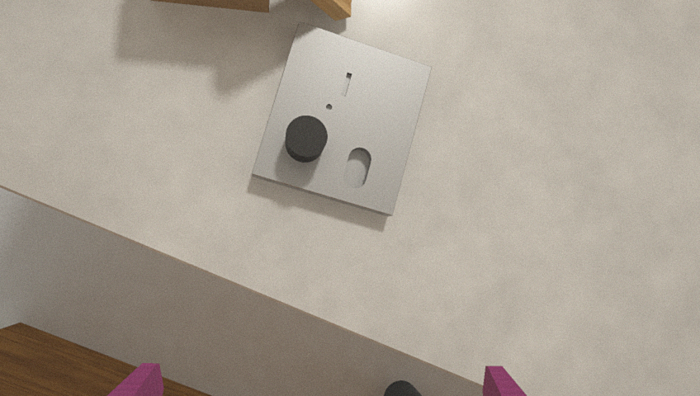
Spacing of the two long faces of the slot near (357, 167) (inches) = 0.7
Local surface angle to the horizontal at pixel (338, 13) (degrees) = 90
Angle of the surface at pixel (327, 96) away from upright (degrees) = 90
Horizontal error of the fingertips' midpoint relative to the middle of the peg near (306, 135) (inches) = 4.7
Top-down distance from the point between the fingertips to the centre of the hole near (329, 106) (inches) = 5.9
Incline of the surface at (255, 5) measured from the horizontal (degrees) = 90
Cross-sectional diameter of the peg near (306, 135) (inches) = 1.2
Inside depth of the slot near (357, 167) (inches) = 0.4
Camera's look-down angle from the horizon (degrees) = 80
